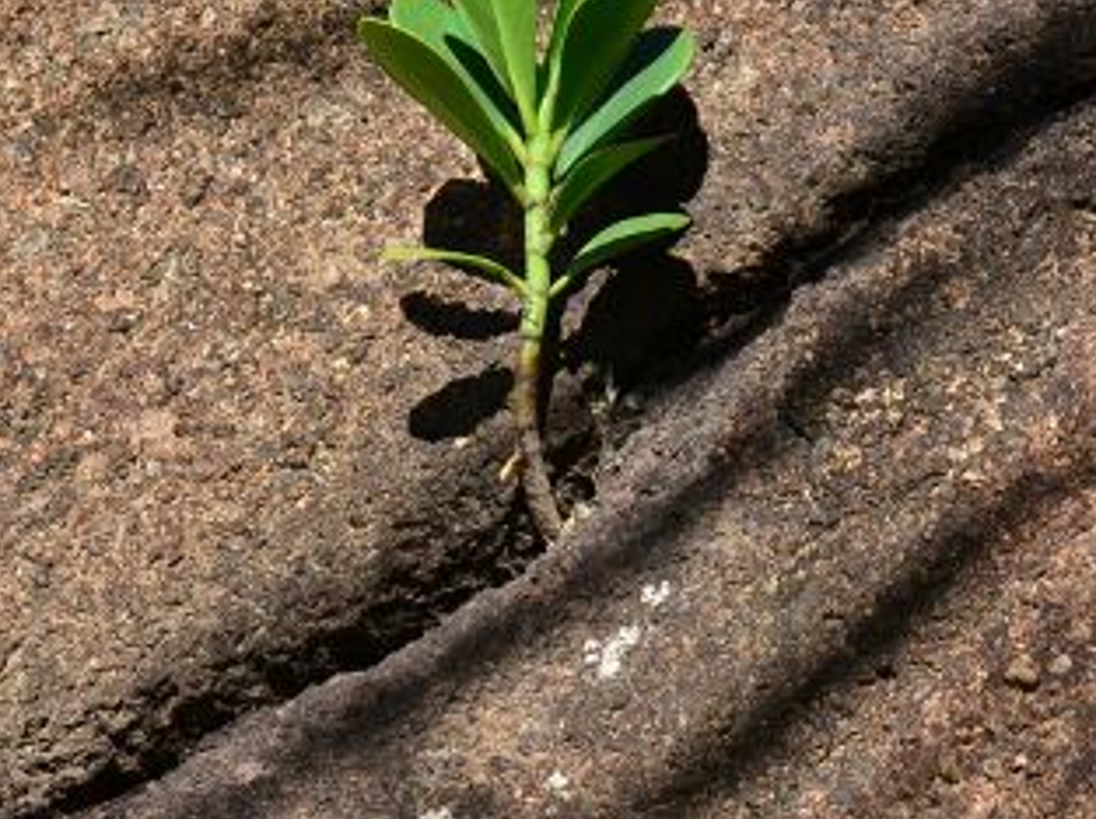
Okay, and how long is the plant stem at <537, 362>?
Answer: 0.087 m
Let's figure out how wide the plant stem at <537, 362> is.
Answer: 0.007 m
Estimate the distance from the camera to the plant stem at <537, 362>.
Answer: 1.096 m
